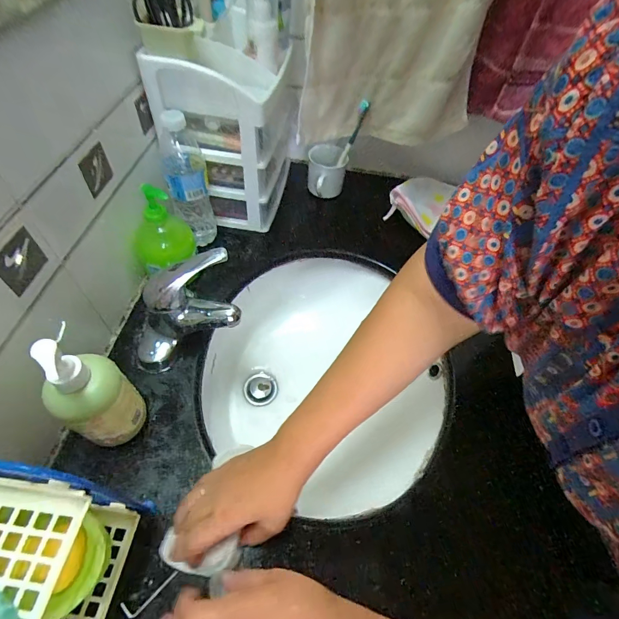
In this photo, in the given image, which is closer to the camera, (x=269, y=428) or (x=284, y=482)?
(x=284, y=482)

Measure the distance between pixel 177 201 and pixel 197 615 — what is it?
0.53m

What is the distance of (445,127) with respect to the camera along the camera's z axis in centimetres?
57.4

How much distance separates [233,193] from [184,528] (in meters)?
0.50

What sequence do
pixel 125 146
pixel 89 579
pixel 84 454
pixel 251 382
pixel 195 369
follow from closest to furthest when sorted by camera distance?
pixel 89 579
pixel 84 454
pixel 195 369
pixel 125 146
pixel 251 382

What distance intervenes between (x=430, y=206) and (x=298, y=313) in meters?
0.32

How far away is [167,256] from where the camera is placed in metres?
0.54

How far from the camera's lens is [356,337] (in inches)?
15.23

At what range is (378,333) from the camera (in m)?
0.37

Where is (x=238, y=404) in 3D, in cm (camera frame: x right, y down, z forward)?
(-12.7, 17.0, 64.9)

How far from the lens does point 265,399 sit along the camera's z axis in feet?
2.15

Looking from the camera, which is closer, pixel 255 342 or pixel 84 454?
pixel 84 454

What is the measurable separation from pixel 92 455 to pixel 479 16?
706 mm

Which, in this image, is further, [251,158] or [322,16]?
[251,158]

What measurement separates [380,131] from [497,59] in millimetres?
188

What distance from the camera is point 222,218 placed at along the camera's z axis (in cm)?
68.0

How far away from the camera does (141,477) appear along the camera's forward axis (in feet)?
1.40

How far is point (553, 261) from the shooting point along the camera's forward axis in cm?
25.4

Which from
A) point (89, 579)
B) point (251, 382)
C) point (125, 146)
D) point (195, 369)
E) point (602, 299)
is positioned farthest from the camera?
point (251, 382)

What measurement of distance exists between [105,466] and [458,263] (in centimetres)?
44.4

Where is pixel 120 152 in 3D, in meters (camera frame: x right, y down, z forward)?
(-0.302, -0.251, 0.578)

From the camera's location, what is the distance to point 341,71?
543 millimetres

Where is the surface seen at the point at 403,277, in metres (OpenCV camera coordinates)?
(0.095, -0.033, 0.366)
